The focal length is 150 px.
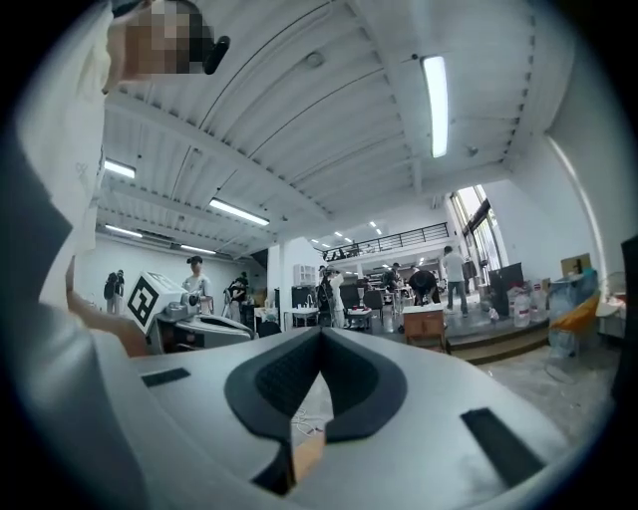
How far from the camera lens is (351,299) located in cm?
335.2

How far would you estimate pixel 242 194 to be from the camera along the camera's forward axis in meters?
2.592

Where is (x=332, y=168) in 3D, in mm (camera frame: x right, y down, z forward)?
(219, -1249, 2177)

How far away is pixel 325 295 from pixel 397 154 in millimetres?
2532

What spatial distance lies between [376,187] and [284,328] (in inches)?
152.76

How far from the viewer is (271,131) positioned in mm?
1487

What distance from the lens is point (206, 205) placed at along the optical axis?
108.42 inches

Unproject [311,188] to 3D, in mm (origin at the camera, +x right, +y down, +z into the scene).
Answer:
(-129, -1111, 2667)

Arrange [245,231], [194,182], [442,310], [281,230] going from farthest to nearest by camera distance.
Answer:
[281,230] > [245,231] > [194,182] > [442,310]

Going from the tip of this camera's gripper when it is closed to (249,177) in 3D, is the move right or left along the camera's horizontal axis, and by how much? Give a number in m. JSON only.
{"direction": "left", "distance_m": 1.121}

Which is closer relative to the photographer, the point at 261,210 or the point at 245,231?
the point at 261,210

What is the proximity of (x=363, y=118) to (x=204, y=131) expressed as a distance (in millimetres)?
1902

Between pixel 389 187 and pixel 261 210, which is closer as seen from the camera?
pixel 389 187

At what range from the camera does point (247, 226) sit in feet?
12.643

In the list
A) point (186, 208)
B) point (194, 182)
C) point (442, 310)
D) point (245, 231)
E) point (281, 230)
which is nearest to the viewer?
point (442, 310)

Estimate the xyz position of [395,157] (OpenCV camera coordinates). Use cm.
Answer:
(117.4, -138.6, 193.4)

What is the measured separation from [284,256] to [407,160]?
3.662 meters

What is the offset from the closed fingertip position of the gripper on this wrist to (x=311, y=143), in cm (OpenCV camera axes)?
(-8.4, -142.3, 161.8)

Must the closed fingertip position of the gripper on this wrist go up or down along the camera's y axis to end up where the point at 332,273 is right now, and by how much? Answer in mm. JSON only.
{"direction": "down", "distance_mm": 397}

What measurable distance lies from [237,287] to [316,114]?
448.9 cm

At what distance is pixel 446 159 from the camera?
6.009ft

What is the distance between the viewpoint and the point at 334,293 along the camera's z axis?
2481 millimetres

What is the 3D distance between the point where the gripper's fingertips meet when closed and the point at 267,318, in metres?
3.039

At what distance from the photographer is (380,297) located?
3144 mm

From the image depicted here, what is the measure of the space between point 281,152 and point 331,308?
2.521 m

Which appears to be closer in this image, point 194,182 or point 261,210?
point 194,182

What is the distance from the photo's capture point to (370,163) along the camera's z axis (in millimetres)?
2093
